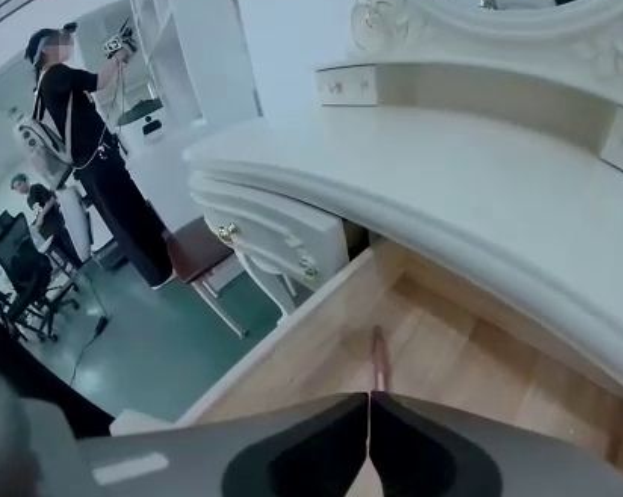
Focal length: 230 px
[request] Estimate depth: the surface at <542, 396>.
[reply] about 11.3 cm
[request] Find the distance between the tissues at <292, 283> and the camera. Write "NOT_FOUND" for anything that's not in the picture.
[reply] NOT_FOUND
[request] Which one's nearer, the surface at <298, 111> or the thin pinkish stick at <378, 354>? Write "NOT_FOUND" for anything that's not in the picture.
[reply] the thin pinkish stick at <378, 354>
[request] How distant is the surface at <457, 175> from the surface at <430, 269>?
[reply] about 11.0 cm
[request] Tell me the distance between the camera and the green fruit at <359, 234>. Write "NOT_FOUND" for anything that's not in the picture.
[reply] NOT_FOUND
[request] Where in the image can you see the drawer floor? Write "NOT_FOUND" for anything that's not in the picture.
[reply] <493, 357>
